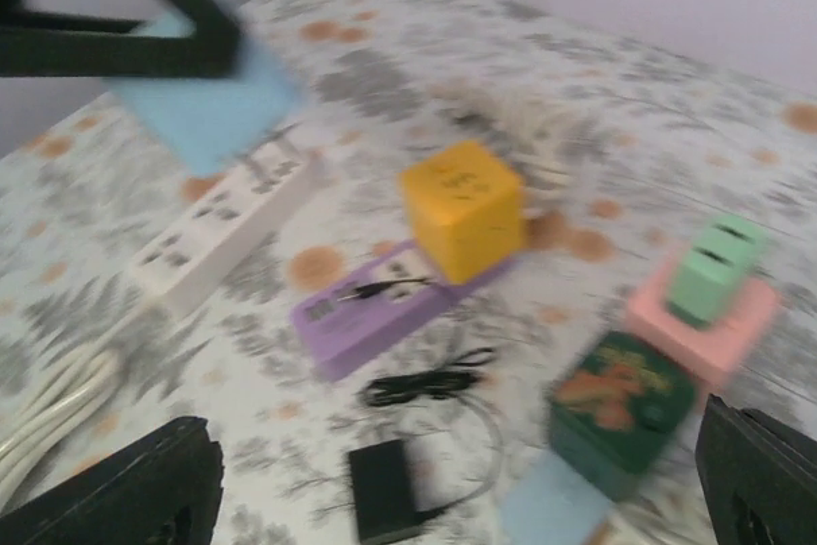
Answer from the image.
**To push the white power strip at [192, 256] off the farther of the photo's left and right edges, which side of it do I poke, right or left?**
Left.

**Mirror this picture across its vertical midline: is the white power strip now right or left of centre?**
Right.

